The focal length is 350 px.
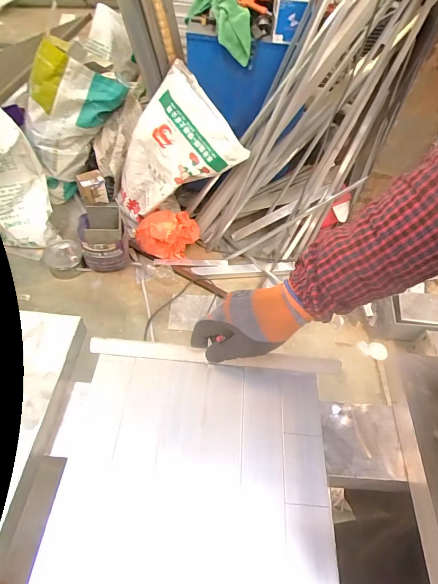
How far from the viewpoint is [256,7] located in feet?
4.113

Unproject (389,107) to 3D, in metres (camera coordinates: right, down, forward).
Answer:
(0.660, -0.715, 1.351)

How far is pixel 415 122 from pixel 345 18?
1.365ft

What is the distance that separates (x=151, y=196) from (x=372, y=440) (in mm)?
1332

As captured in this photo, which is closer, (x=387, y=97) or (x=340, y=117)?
(x=387, y=97)

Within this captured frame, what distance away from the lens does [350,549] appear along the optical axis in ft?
2.114

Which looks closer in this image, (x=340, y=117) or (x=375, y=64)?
(x=375, y=64)

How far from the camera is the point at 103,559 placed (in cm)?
39.3

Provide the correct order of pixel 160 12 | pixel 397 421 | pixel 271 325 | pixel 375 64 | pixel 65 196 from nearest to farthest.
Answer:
pixel 271 325 < pixel 397 421 < pixel 375 64 < pixel 160 12 < pixel 65 196

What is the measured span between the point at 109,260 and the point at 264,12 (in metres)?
1.098

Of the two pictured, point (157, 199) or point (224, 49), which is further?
point (157, 199)

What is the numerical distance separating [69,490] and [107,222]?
1237mm

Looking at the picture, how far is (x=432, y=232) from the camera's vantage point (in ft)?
1.138

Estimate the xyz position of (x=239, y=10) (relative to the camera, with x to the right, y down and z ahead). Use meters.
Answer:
(0.074, -1.008, 1.249)

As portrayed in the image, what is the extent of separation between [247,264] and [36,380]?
120.4 cm

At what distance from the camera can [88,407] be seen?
47.9cm

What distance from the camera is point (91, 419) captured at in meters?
0.469

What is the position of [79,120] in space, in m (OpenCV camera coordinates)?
(-0.595, -0.729, 1.481)

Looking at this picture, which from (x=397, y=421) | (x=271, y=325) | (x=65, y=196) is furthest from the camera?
(x=65, y=196)

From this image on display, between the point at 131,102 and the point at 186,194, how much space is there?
479mm

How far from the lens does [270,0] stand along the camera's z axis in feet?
4.064

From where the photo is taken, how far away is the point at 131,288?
150.7cm

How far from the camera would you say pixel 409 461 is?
0.463 meters
